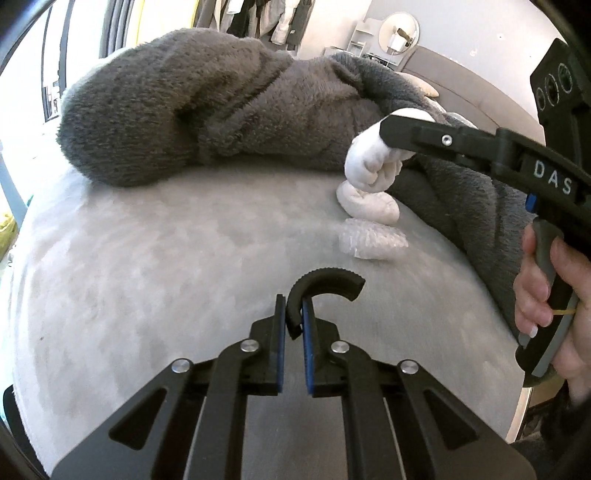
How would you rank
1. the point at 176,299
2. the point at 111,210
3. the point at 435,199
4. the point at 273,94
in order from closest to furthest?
the point at 176,299
the point at 111,210
the point at 273,94
the point at 435,199

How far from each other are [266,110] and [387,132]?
0.341ft

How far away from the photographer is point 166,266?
0.126m

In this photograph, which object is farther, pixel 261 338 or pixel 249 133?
pixel 249 133

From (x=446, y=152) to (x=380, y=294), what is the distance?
11.6 cm

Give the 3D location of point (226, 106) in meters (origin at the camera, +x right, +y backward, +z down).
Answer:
(-0.054, -0.152, -0.111)

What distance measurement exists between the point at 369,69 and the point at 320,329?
1.033 ft

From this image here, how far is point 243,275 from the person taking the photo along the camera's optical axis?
143mm

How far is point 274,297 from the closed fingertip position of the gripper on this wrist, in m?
0.014

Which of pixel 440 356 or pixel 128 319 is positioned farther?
pixel 440 356

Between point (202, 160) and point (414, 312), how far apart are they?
0.750 ft

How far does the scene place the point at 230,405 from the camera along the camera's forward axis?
0.156 ft

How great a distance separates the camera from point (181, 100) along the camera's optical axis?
0.406 feet

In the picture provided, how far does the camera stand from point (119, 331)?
0.287 feet

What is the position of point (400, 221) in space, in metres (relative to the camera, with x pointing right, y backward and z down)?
(0.130, -0.254, -0.029)

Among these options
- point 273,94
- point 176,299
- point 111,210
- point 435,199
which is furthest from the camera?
point 435,199

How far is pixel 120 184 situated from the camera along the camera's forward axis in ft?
0.493

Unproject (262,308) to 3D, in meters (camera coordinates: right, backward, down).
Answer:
(-0.019, -0.130, 0.037)

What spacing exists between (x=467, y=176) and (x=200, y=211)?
0.287 m

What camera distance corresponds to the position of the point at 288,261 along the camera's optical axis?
16.2cm

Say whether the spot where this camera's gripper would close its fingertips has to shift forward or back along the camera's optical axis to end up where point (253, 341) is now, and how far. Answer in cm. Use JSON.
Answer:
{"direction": "back", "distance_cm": 5.2}

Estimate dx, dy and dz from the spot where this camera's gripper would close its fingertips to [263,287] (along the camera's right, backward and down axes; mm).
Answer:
(-19, -10, -8)

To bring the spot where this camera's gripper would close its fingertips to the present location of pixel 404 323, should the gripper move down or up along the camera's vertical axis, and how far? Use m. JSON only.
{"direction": "down", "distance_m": 0.024}

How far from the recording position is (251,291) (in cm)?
13.6

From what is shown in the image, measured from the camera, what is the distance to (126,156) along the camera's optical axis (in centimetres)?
12.7

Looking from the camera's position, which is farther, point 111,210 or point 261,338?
point 111,210

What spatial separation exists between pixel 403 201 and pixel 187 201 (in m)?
0.272
